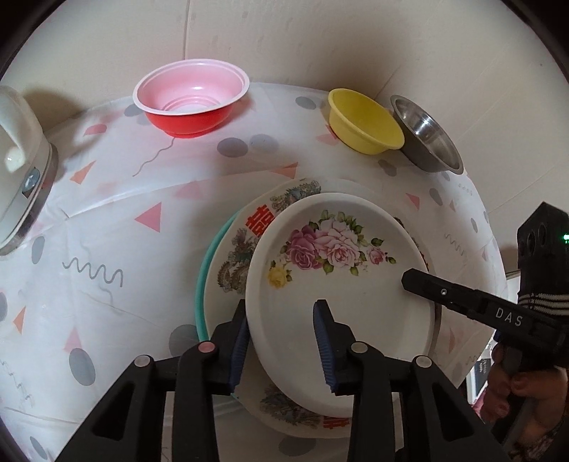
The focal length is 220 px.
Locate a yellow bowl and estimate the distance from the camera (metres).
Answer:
(363, 121), 0.276 metres

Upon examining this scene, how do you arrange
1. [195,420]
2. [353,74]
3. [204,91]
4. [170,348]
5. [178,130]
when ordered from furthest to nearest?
[353,74] → [204,91] → [178,130] → [170,348] → [195,420]

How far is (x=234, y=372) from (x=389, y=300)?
141mm

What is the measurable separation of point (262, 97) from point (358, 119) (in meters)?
0.145

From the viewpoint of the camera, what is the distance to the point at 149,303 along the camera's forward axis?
0.134 meters

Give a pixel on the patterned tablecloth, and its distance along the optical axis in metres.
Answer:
(107, 249), 0.134 metres

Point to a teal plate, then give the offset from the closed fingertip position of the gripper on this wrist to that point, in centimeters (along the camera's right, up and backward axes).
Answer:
(203, 277), offset (-5.0, 1.6, 0.1)

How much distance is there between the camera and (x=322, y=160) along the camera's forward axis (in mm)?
227

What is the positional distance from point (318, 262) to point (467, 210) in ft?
1.258

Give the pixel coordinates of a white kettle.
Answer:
[18, 160]

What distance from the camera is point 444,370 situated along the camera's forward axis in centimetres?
18.4

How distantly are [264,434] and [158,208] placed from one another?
0.202 m

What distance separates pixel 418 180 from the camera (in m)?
0.276

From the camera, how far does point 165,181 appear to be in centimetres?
16.7

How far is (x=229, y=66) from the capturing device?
6.84 inches

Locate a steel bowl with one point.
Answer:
(427, 142)

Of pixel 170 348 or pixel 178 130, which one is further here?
pixel 178 130

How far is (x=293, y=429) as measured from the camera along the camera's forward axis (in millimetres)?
102

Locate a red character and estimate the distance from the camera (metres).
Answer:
(260, 221), 0.144 metres

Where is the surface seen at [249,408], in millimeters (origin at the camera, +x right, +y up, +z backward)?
(-19, -92, -100)

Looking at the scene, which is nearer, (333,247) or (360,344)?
(360,344)

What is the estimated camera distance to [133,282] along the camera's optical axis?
13.5cm

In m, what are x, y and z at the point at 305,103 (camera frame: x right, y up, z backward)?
(0.033, 0.204, -0.261)
